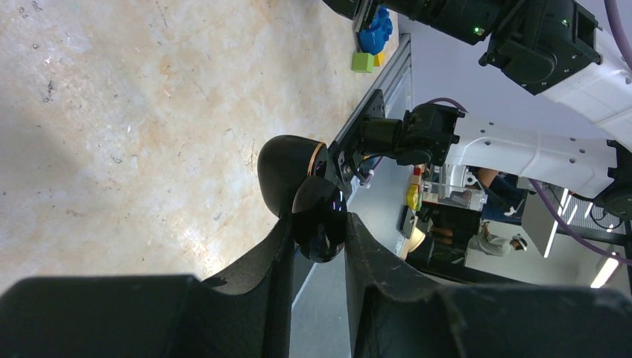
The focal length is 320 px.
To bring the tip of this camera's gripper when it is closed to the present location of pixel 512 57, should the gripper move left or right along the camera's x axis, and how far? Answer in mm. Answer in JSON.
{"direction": "right", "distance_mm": 176}

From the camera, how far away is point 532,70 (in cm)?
29.9

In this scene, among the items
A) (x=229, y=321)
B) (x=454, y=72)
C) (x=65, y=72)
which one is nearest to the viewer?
(x=229, y=321)

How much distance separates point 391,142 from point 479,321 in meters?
0.483

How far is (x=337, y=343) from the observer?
0.618 metres

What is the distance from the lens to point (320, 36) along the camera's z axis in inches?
15.58

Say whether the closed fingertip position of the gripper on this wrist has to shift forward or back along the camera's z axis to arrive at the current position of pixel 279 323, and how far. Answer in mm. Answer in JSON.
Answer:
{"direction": "back", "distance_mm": 68}

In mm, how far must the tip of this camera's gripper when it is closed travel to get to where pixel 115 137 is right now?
148

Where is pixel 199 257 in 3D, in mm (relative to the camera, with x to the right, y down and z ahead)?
(-107, 69, 282)

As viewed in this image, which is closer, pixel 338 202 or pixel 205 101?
pixel 338 202

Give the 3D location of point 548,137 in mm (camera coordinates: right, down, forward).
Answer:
(302, -55, 423)

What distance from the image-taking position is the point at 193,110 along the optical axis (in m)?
0.251

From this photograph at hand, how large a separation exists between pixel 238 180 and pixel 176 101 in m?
0.098

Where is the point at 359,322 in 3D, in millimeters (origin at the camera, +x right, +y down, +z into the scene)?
(10, 39, 88)

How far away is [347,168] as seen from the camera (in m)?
0.506

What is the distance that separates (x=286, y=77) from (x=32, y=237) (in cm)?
25.5

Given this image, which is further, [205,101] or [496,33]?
[496,33]

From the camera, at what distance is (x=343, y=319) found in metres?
0.630

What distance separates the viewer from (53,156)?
175 mm

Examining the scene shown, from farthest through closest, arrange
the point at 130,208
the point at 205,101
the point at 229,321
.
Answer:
1. the point at 205,101
2. the point at 130,208
3. the point at 229,321

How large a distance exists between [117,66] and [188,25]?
2.52 inches

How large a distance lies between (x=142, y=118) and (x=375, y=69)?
447 mm

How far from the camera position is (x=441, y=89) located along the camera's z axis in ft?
2.519

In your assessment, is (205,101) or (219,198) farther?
(219,198)

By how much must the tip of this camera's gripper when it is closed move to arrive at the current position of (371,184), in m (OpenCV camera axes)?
(0.101, -0.008, 0.498)

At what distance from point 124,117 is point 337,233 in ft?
0.532

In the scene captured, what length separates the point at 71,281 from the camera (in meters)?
0.034
